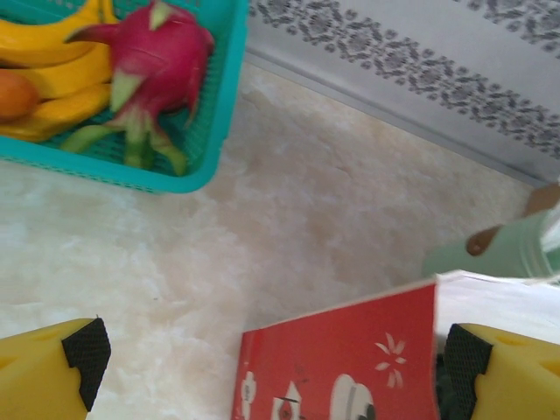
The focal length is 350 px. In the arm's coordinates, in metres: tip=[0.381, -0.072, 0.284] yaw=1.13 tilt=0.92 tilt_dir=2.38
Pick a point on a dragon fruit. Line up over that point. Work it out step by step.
Dragon fruit: at (158, 61)
Going straight down, the gripper lands at: (166, 352)
Gap right in the picture: about -0.050 m
Gap up in the picture: about 0.249 m
Picture right, in the arm's axes = (cos(yaw), sin(yaw)) = (cos(1.13), sin(1.13)) = (0.427, 0.904)
Picture up, in the arm's axes = (-sin(yaw), cos(yaw)) = (-0.904, 0.427)
Move = gap right * picture right + gap up * picture up = -0.050 * (0.427, 0.904) + 0.249 * (-0.904, 0.427) = (-0.246, 0.061) m
New position = tip + move = (0.381, -0.072) + (-0.246, 0.061) = (0.135, -0.011) m
Length of the move = sqrt((-0.246)^2 + 0.061^2) = 0.253 m
Lined up before moving (within 0.02 m)? 0.253 >= 0.02, so no
